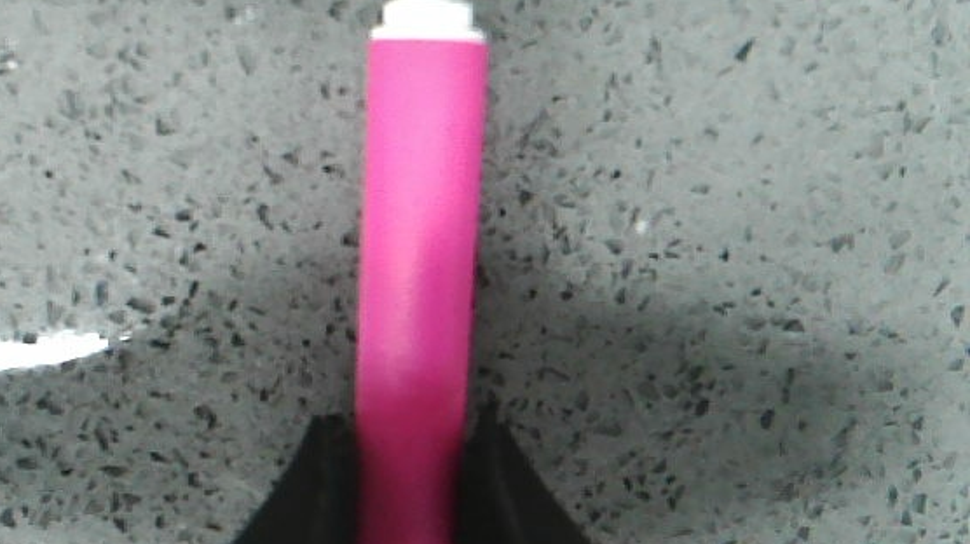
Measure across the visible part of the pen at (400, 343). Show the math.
Actual size ≈ 1.4 cm
Endpoints: (357, 342), (469, 347)
Apparent size = sqrt((469 - 357)^2 + (347 - 342)^2) = 112 px
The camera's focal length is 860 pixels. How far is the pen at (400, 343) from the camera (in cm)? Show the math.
Depth = focal length * actual size / apparent size = 860 * 1.4 / 112 = 10.8 cm
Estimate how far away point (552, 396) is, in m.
0.131
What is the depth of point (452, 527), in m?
0.109
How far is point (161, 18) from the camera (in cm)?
11.9
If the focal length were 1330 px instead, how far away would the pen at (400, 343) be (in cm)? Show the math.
Depth = focal length * actual size / apparent size = 1330 * 1.4 / 112 = 16.6 cm
